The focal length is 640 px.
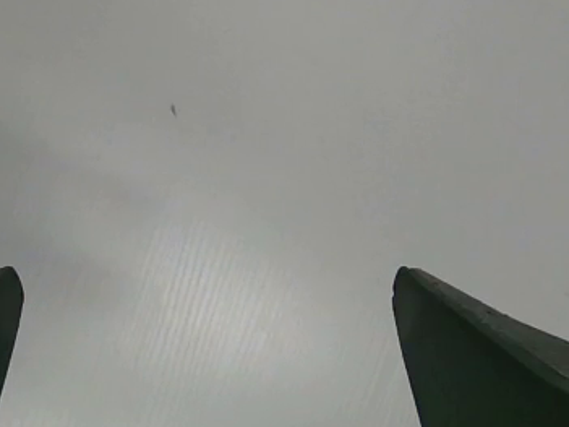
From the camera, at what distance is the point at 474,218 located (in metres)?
0.409

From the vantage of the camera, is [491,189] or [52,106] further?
[491,189]

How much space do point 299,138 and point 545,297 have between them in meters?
0.194

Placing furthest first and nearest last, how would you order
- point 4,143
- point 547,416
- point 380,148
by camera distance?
point 380,148
point 4,143
point 547,416

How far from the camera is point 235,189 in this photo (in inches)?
14.23

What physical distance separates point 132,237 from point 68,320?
0.186 ft

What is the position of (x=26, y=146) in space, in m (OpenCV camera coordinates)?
(-0.139, -0.035, 0.325)

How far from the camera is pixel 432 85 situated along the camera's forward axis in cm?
39.8

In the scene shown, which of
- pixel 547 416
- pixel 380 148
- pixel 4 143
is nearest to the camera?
pixel 547 416

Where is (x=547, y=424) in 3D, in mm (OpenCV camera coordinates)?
(34, 27, 86)

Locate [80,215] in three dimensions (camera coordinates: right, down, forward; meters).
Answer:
(-0.112, 0.001, 0.334)

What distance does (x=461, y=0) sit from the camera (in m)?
0.404

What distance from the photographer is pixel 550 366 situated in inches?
3.63

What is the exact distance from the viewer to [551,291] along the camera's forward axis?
1.402ft

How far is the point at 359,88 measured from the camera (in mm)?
383

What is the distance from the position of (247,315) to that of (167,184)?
0.290 feet

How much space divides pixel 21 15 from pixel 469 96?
269 millimetres

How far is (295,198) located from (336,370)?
10.5 centimetres

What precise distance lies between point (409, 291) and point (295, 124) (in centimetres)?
23.9

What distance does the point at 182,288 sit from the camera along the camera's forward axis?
0.353 metres

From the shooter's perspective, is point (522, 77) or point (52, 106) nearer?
point (52, 106)

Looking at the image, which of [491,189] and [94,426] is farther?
[491,189]

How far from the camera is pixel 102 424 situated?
34.0 centimetres
